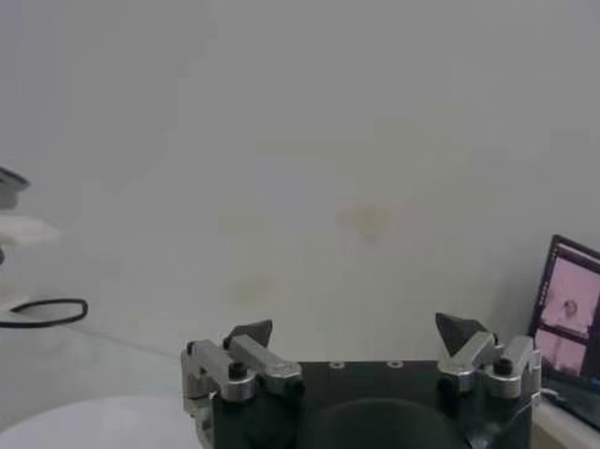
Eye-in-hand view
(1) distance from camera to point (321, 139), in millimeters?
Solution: 704 millimeters.
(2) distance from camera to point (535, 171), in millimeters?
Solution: 759 millimeters.
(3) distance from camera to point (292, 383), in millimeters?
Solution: 150 millimeters.
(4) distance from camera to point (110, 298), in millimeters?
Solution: 667 millimeters.
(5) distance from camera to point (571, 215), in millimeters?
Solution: 772 millimeters.
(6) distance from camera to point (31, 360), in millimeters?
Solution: 522 millimeters.
